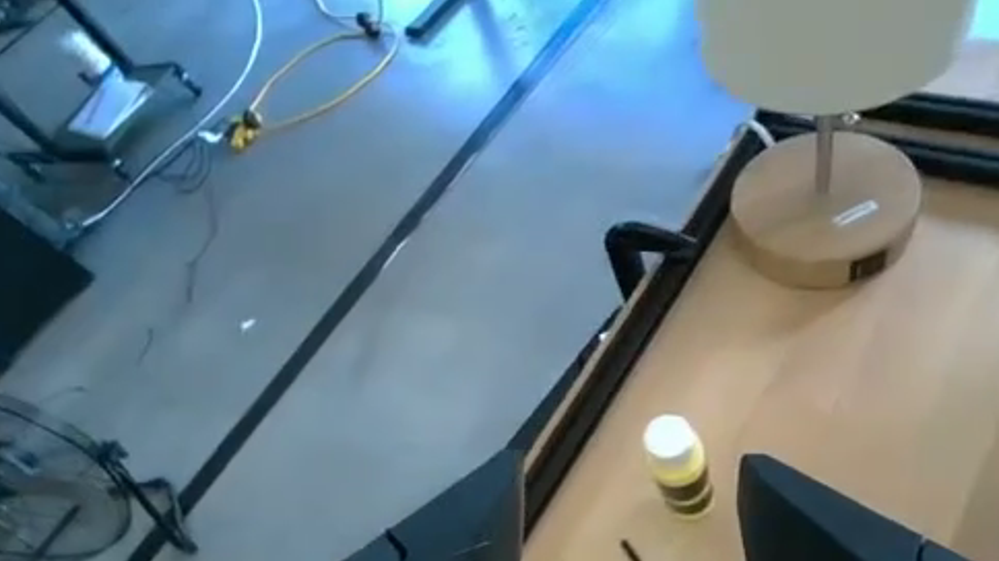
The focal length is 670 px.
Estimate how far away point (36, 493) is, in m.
1.446
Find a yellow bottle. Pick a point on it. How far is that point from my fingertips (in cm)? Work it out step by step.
Where the fingertips would meet: pixel (629, 482), depth ≈ 11.0 cm
Yellow bottle: pixel (673, 448), depth ≈ 37.1 cm
Ahead = object depth − fingertip depth = 37.1 − 11.0 = 26.1 cm
Right of the fingertips ≈ 4.9 cm
Down from the fingertips ≈ 2.7 cm
Total distance = √(ahead² + right² + down²) = √(26.1² + 4.9² + 2.7²) = 26.7 cm
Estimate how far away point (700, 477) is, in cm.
40.0
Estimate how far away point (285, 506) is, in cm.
158.2
